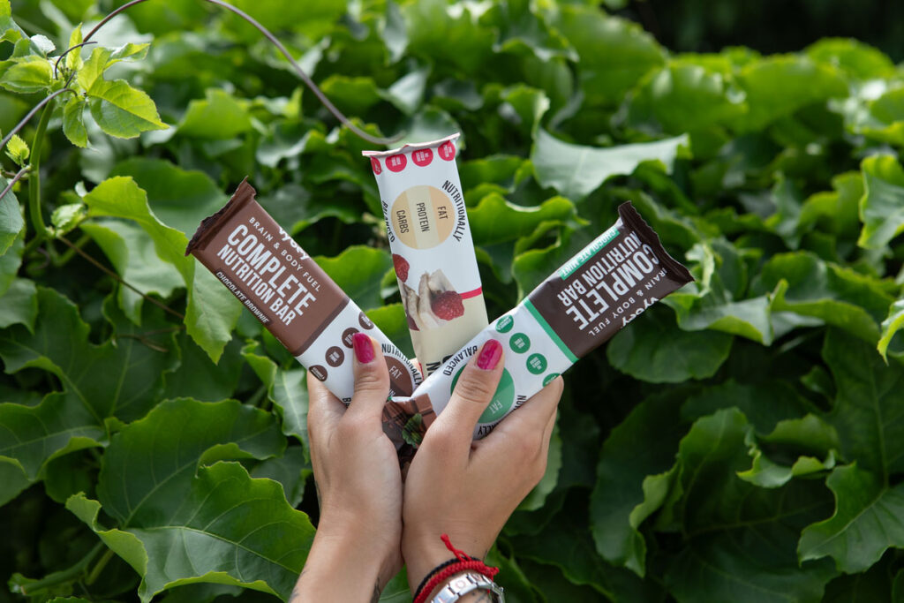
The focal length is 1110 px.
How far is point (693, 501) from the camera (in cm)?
71.5
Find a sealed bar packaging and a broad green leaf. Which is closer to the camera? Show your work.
Sealed bar packaging: pixel (562, 319), depth ≈ 54.5 cm
Broad green leaf: pixel (629, 478), depth ≈ 71.0 cm
Compare the depths: 54.5 < 71.0
Closer to the camera: sealed bar packaging
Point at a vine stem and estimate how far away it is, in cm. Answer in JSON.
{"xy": [37, 176], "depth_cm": 59.5}
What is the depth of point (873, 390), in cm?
70.0
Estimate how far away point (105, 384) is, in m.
0.676
